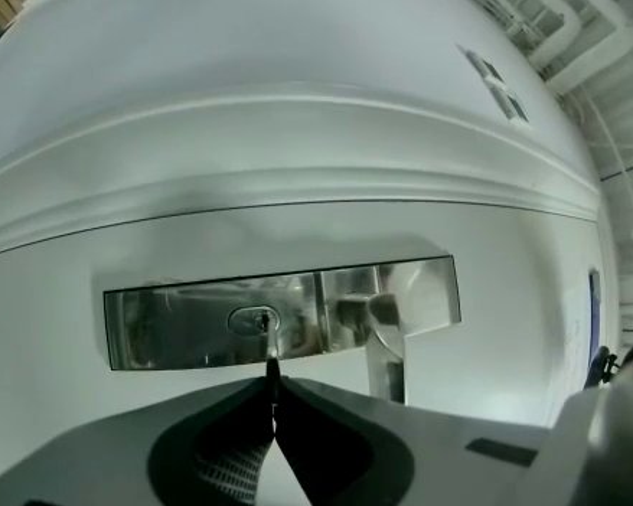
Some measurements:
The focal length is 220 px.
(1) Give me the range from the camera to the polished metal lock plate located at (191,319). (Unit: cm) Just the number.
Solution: 14.2
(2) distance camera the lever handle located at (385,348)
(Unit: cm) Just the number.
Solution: 12.1
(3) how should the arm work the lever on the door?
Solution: push down gently, don't force it
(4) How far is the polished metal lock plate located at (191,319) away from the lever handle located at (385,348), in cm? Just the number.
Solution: 13.8
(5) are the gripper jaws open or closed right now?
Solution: The tips are closed together.
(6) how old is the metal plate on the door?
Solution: Can't tell its age from a photo.
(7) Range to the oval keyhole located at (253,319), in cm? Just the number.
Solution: 15.4
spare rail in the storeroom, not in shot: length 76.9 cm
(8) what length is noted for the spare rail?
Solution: 76.9 cm
